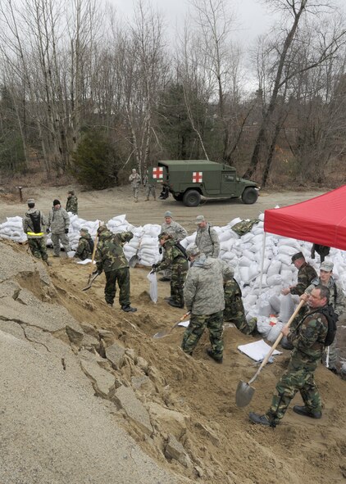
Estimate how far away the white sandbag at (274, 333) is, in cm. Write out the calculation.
Edge pixels: (280, 322), (269, 341)
Physical span ≈ 29.9 cm
Span in pixels = √((280 - 269)² + (341 - 322)²) = 22 px
Focal length ≈ 410 px
Depth = focal length × physical span / span in pixels = 410 × 29.9 / 22 = 557.2 cm
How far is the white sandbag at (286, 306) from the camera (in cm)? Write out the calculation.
Edge pixels: (289, 293), (284, 323)
Physical span ≈ 42.2 cm
Span in pixels = √((289 - 284)² + (323 - 293)²) = 30 px
Depth = focal length × physical span / span in pixels = 410 × 42.2 / 30 = 576.7 cm
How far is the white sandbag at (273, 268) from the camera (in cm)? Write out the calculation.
Edge pixels: (274, 259), (269, 277)
Physical span ≈ 28.8 cm
Span in pixels = √((274 - 269)² + (277 - 259)²) = 19 px
Depth = focal length × physical span / span in pixels = 410 × 28.8 / 19 = 621.5 cm
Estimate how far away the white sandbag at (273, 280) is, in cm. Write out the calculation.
Edge pixels: (266, 280), (282, 280)
Physical span ≈ 23.5 cm
Span in pixels = 282 - 266 = 16 px
Depth = focal length × physical span / span in pixels = 410 × 23.5 / 16 = 602.2 cm
